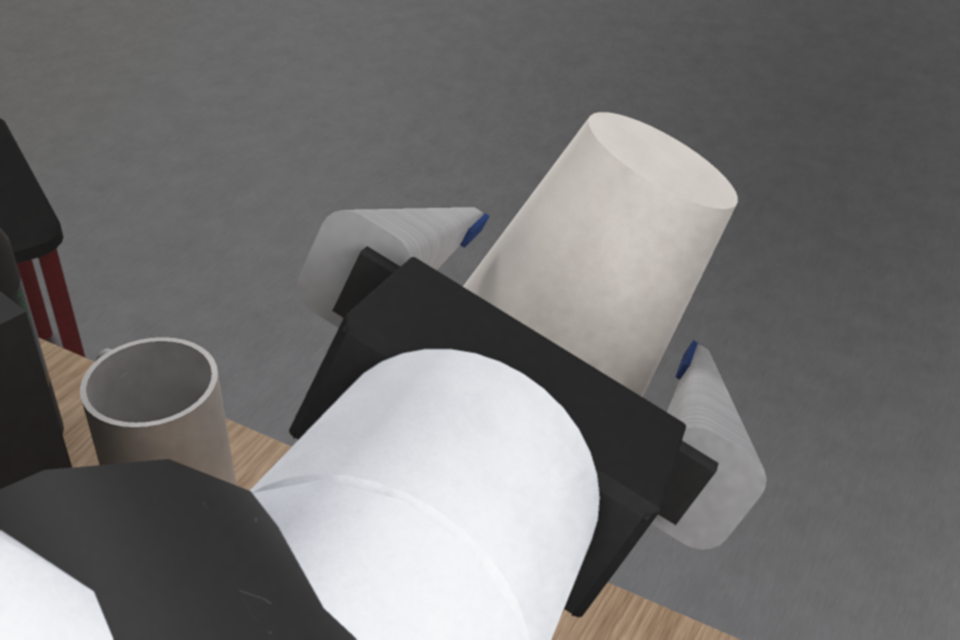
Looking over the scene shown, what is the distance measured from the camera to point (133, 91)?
287.7 centimetres

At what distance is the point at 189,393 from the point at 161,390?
1.6 cm

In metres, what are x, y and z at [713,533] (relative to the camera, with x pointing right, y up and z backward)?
(0.072, -0.066, -0.346)

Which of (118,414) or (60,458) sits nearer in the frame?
(60,458)

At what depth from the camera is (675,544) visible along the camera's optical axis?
68.94 inches

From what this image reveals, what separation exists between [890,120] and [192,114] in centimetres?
175.7

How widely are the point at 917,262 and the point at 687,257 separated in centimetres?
213.6

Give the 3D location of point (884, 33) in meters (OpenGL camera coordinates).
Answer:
(1.173, 0.831, -3.248)

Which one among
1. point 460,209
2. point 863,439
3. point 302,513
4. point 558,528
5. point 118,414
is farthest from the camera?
point 863,439

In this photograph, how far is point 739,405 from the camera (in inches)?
78.84

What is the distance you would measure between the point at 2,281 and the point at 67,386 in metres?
0.140

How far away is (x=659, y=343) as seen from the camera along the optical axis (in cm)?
42.2

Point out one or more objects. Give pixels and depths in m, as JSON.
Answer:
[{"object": "cup", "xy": [610, 246], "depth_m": 0.394}]

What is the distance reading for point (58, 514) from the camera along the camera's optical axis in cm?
17.1

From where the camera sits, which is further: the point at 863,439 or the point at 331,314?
the point at 863,439

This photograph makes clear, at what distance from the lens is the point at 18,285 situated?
2.036ft

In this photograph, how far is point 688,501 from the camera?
1.106ft

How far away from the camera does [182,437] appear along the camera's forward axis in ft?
1.854
